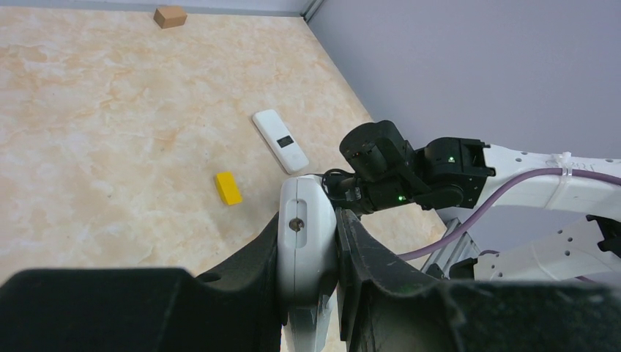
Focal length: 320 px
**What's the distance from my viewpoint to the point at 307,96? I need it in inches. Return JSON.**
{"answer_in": 28.8}

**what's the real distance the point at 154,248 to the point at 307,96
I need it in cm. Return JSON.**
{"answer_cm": 47.0}

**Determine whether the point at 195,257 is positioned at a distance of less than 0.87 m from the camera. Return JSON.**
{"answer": true}

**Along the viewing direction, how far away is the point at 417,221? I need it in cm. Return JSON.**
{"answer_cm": 76.6}

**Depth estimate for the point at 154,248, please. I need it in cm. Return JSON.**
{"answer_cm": 40.1}

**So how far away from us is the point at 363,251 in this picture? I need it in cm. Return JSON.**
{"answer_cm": 10.1}

